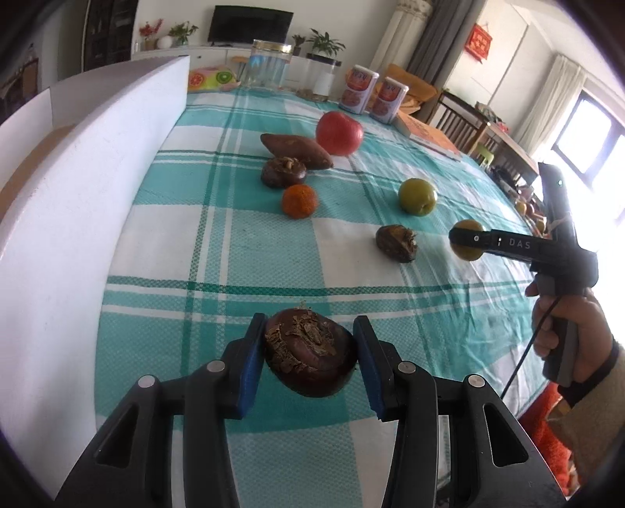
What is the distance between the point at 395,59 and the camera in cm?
182.4

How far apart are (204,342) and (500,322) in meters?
0.31

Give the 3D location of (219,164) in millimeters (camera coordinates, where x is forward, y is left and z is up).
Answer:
(238, 99, 104)

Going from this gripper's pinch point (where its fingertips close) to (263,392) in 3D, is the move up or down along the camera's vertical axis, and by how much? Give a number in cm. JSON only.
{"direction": "down", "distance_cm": 4.4}

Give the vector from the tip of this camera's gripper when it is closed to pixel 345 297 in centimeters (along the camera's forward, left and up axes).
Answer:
(5.1, -2.8, 0.6)

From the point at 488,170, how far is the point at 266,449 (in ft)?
3.73

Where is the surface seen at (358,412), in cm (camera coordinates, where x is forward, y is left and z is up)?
(13.0, -3.2, -9.8)

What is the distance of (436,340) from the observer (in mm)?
179

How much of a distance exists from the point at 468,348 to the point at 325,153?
256mm

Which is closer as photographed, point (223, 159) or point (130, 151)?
point (130, 151)

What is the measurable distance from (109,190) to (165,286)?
0.08 m

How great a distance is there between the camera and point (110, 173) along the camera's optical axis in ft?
0.39

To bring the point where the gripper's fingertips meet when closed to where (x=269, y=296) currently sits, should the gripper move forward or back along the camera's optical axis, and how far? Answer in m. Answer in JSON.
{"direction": "forward", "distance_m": 0.035}

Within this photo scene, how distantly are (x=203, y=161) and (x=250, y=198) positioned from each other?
0.272ft

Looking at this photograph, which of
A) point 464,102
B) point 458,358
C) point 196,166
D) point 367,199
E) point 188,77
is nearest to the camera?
point 458,358

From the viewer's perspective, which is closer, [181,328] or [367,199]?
[181,328]

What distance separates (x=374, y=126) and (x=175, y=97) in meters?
0.42

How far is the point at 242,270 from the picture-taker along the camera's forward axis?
6.78 inches

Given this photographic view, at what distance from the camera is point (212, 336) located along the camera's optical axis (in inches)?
5.39

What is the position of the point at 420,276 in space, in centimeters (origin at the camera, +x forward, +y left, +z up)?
(22.1, -11.0, -1.8)

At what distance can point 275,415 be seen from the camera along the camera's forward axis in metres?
0.12

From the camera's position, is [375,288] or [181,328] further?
[375,288]

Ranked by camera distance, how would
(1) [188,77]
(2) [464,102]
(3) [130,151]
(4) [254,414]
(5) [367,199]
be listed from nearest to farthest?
(4) [254,414] < (3) [130,151] < (5) [367,199] < (1) [188,77] < (2) [464,102]

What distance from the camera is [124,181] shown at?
5.88 inches

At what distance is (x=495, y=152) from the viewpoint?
7.336 ft

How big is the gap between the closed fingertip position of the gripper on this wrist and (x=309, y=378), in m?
0.05

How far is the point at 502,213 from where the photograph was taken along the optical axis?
45.0cm
